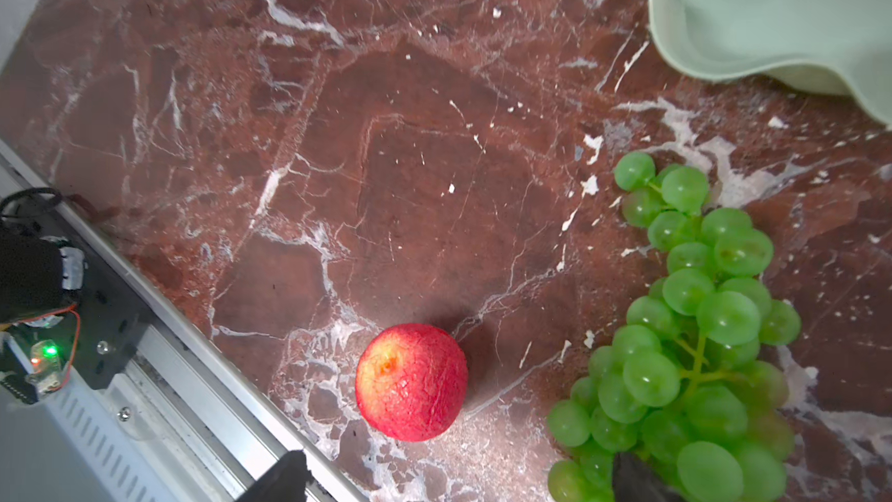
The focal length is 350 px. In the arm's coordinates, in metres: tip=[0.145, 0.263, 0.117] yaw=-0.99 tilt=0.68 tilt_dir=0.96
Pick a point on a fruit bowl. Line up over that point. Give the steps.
Fruit bowl: pixel (844, 27)
Going straight down, the gripper lands at: (505, 395)
Gap right in the picture ≈ 0.175 m
Gap up in the picture ≈ 0.173 m
Picture right, in the arm's axes = (cos(yaw), sin(yaw)) = (cos(-0.99), sin(-0.99)) = (0.549, -0.836)
Picture up, in the arm's axes = (-sin(yaw), cos(yaw)) = (0.836, 0.549)
Move = gap right × picture right + gap up × picture up = 0.175 × (0.549, -0.836) + 0.173 × (0.836, 0.549) = (0.241, -0.051) m
New position = tip + move = (0.145, 0.263) + (0.241, -0.051) = (0.386, 0.212) m
Distance to move = √(0.241² + (-0.051)²) = 0.246 m
Lined up before the move (within 0.02 m)? 0.246 ≥ 0.02, so no
